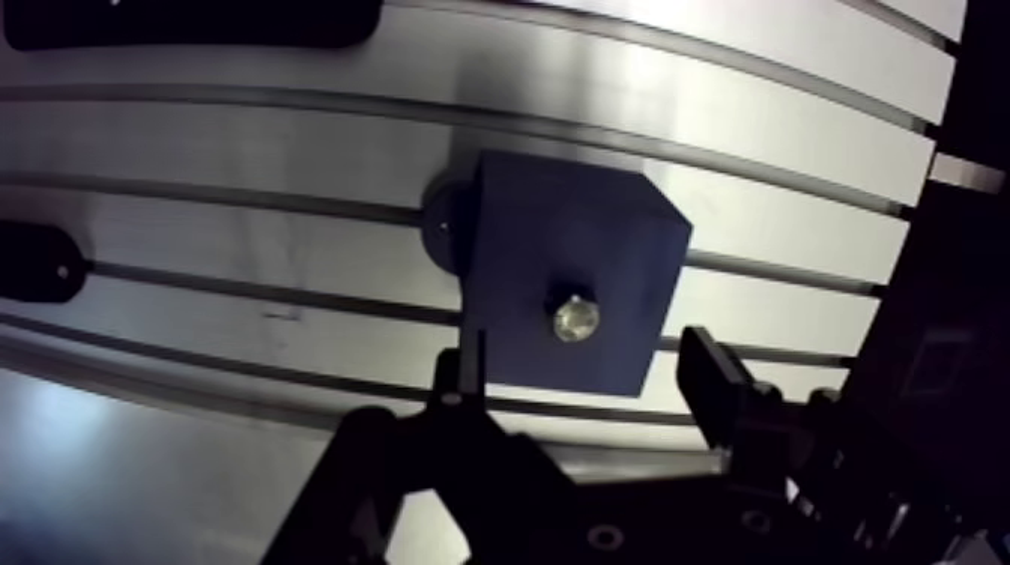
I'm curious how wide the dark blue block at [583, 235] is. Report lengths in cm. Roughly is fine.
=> Around 8 centimeters.
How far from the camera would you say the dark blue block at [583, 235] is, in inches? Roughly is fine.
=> Around 8 inches.
